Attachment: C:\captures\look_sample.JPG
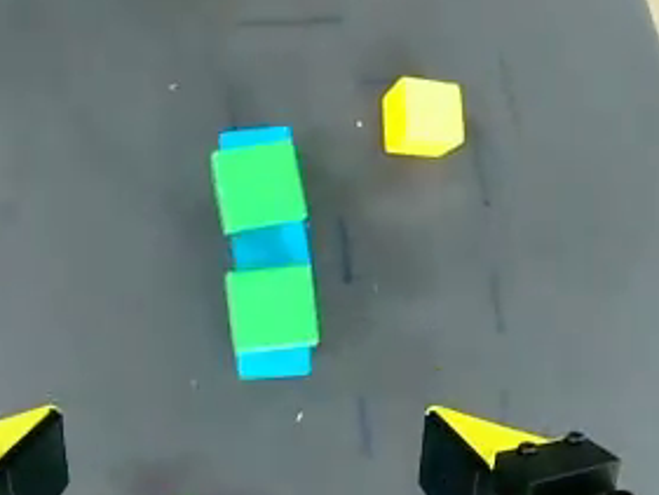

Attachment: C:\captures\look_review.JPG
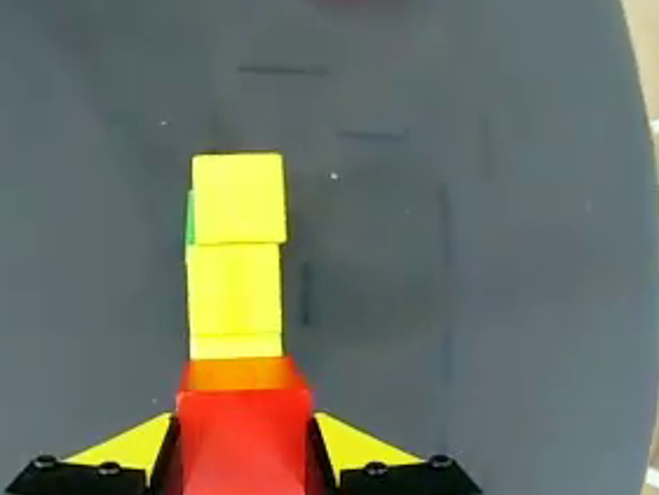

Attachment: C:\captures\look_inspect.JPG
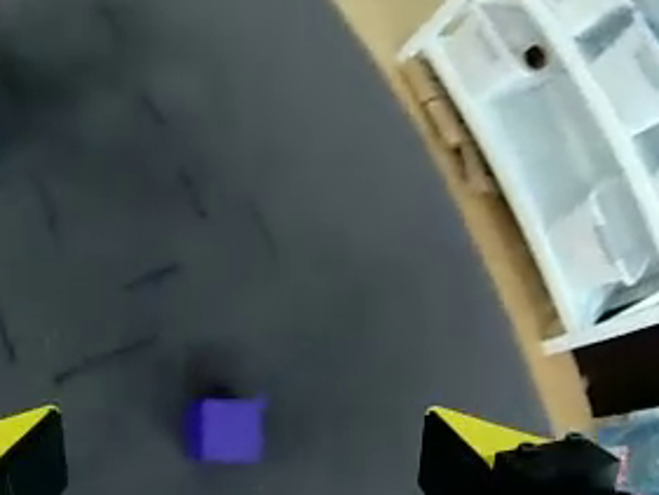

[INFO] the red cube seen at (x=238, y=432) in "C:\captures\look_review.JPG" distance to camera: 10.5 cm
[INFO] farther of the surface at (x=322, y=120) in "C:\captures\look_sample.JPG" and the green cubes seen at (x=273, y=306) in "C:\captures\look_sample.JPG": the surface at (x=322, y=120) in "C:\captures\look_sample.JPG"
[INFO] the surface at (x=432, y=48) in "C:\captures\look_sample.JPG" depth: 26.2 cm
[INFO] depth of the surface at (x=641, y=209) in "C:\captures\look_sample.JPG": 29.5 cm
